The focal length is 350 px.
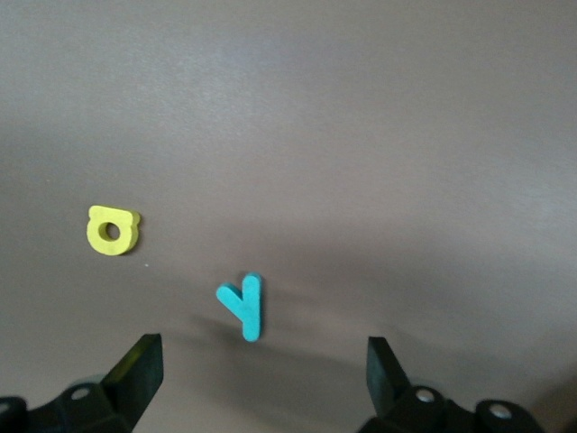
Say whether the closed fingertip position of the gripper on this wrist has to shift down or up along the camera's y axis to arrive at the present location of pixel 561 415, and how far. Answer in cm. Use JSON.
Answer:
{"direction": "down", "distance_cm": 4.5}

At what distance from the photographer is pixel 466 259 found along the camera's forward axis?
0.584 ft

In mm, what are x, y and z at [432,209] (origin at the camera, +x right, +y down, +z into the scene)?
(72, -4, 176)

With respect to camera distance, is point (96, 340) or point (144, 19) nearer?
point (144, 19)

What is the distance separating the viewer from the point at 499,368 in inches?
7.22

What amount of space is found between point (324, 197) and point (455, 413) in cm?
10.8

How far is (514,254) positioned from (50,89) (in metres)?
0.26

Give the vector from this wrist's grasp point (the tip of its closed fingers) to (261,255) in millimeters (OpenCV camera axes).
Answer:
(-5, -40, 21)

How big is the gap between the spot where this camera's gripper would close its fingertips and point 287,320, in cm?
2.6

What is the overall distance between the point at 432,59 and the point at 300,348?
0.16 metres

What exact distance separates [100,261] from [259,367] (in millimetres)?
105

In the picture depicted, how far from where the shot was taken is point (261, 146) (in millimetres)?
178

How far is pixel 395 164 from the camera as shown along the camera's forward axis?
17.5cm

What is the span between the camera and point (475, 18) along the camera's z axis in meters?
0.17

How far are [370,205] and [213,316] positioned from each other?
10.3cm

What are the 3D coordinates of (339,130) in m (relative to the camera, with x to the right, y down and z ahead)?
(0.024, -0.044, 0.175)

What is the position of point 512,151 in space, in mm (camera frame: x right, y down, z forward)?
(109, -33, 171)

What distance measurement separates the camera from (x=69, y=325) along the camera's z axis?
0.20m

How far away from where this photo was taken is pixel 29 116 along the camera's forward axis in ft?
0.60

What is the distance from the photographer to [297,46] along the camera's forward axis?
6.76 inches

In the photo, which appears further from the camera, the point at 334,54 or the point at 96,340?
the point at 96,340

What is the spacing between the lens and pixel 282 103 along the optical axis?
175 mm

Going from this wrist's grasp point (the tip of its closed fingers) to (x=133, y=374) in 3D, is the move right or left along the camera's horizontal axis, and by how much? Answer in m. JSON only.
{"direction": "left", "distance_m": 0.045}

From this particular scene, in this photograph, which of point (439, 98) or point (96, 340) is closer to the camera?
point (439, 98)

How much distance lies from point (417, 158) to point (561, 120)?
70mm
